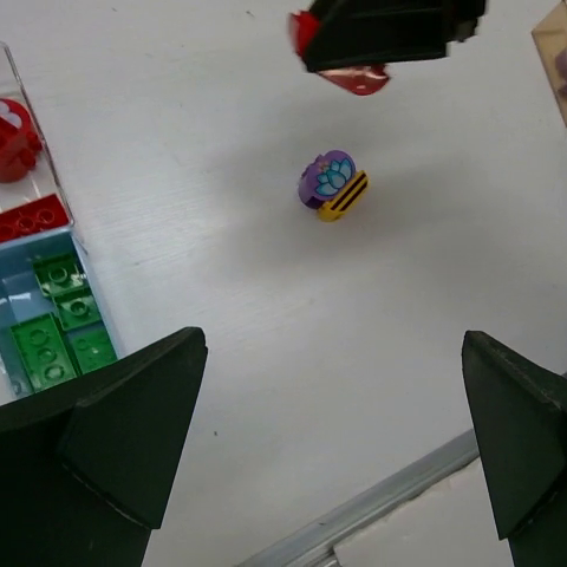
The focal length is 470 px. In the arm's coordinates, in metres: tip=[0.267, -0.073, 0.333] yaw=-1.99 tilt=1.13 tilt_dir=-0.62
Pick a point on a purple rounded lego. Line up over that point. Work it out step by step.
Purple rounded lego: at (326, 176)
Spot straight below the gripper: (217, 368)
Gap right in the image ≈ 0.094 m
Gap up in the image ≈ 0.196 m
Image right, in the arm's axes = (cos(yaw), sin(yaw)) = (cos(-1.99), sin(-1.99)) = (-0.407, -0.913)
Image up, in the arm's axes = (-sin(yaw), cos(yaw)) = (0.913, -0.407)
Move = gap right × image right + gap up × image up = 0.094 × (-0.407, -0.913) + 0.196 × (0.913, -0.407) = (0.141, -0.166) m
Target = tip + move = (0.267, -0.073) + (0.141, -0.166) = (0.408, -0.239) m
Distance to move = √(0.141² + (-0.166)²) = 0.218 m
Lined up before moving (within 0.02 m)? 0.218 ≥ 0.02, so no
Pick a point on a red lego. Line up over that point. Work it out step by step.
Red lego: at (8, 138)
Spot straight below the gripper: (217, 368)
Gap right in the image ≈ -0.181 m
Gap up in the image ≈ 0.180 m
Image right, in the arm's axes = (cos(yaw), sin(yaw)) = (cos(-1.99), sin(-1.99)) = (-0.407, -0.913)
Image up, in the arm's axes = (-sin(yaw), cos(yaw)) = (0.913, -0.407)
Move = gap right × image right + gap up × image up = -0.181 × (-0.407, -0.913) + 0.180 × (0.913, -0.407) = (0.238, 0.092) m
Target = tip + move = (0.267, -0.073) + (0.238, 0.092) = (0.505, 0.019) m
Distance to move = √(0.238² + 0.092²) = 0.255 m
Lined up before moving (within 0.02 m)? 0.255 ≥ 0.02, so no
